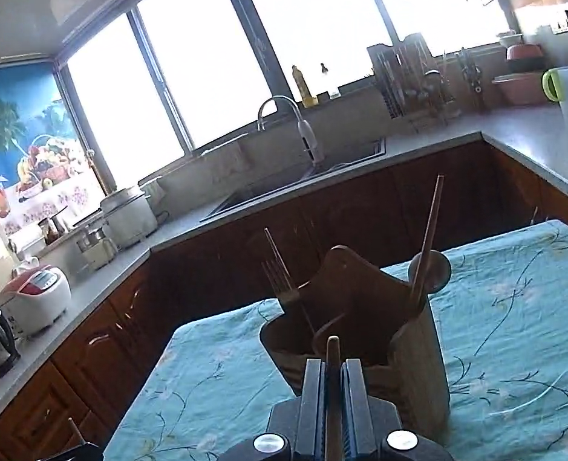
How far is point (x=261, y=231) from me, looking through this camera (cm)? 144.6 centimeters
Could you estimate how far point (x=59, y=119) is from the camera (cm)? 210.1 centimeters
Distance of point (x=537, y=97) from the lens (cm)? 119.2 centimeters
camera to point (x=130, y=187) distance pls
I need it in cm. 190.9 centimeters
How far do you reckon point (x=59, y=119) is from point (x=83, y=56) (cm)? 46.8 centimeters
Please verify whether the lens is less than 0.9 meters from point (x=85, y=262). no
